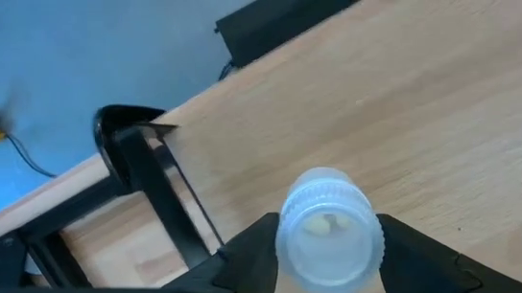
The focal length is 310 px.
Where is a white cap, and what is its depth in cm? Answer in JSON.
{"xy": [328, 244], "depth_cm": 9.3}
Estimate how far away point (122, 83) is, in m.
0.902
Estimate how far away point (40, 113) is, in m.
0.918
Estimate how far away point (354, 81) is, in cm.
13.9
